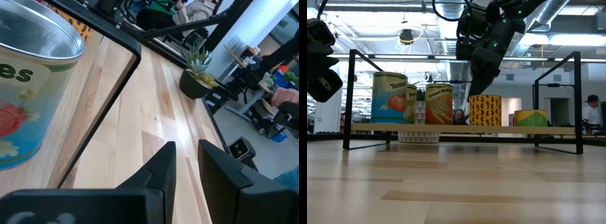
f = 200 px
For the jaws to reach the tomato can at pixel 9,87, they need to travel 9.0 centimeters to the left, 3.4 centimeters up and 0.2 centimeters forward.
